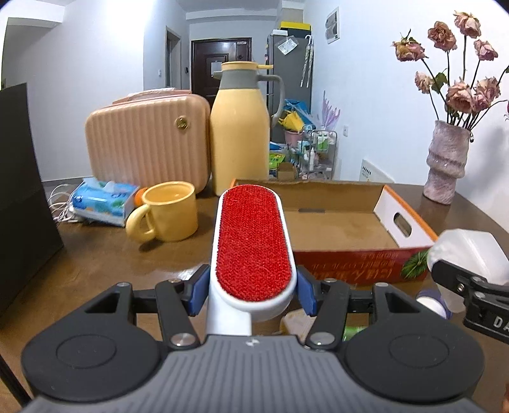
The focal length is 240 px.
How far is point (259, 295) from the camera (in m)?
0.116
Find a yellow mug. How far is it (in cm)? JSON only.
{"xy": [172, 214], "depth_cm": 37.3}
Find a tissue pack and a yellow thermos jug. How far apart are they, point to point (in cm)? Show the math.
Tissue pack: at (102, 202), depth ≈ 40.1 cm
Yellow thermos jug: at (240, 133), depth ≈ 48.2 cm
Difference in the image plane ≈ 30.7 cm
Depth difference = 48.2 − 40.1 = 8.1 cm
Distance = √(difference in the image plane² + depth difference²) = √(30.7² + 8.1²) = 31.8 cm
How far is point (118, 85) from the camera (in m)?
2.121
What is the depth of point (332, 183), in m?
0.465
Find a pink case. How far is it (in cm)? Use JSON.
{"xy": [146, 143], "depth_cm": 46.9}
